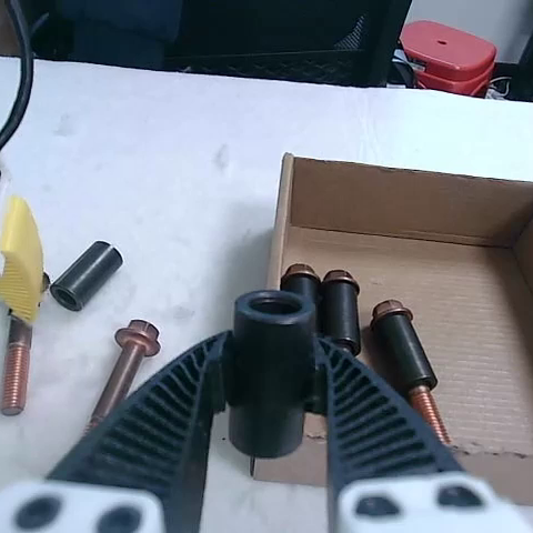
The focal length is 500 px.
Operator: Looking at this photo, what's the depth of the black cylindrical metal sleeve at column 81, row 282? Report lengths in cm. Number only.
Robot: 26.5
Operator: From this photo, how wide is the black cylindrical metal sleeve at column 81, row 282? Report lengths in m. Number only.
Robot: 0.019
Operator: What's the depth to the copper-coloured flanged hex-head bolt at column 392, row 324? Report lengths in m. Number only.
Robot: 0.270
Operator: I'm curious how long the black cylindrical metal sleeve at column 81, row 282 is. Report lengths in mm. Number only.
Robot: 42
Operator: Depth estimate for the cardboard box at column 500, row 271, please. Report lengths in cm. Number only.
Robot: 34.3
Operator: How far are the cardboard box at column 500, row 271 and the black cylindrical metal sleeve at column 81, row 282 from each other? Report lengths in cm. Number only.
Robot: 26.5
